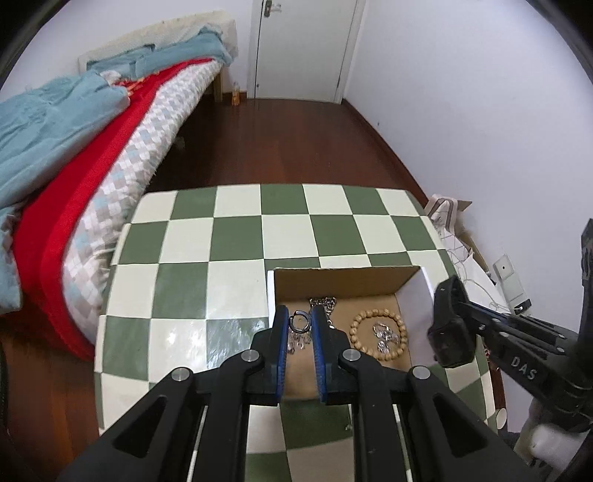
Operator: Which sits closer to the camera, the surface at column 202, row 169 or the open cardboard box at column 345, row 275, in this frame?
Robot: the open cardboard box at column 345, row 275
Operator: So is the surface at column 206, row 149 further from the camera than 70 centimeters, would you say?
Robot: yes
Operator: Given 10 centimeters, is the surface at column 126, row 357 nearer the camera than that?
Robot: no
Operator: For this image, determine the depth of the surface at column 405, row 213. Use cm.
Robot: 40.6 centimeters
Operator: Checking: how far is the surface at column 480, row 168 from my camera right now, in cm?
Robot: 69.4 centimeters
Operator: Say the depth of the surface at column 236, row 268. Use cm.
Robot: 29.2 centimeters
